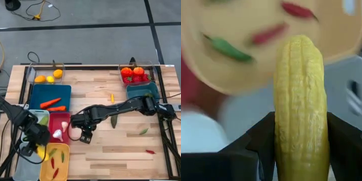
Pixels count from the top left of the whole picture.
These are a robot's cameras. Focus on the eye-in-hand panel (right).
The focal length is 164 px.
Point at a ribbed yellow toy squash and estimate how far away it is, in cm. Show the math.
Location: (300, 105)
Opposite edges: (275, 108), (326, 107)
Size in pixels = sqrt((326 - 275)^2 + (108 - 107)^2) = 51 px
Physical size: about 2.8 cm
Depth = focal length * physical size / size in pixels = 164 * 2.8 / 51 = 9.0 cm
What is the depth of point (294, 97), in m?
0.086
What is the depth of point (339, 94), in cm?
26.4
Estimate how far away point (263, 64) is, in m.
0.221
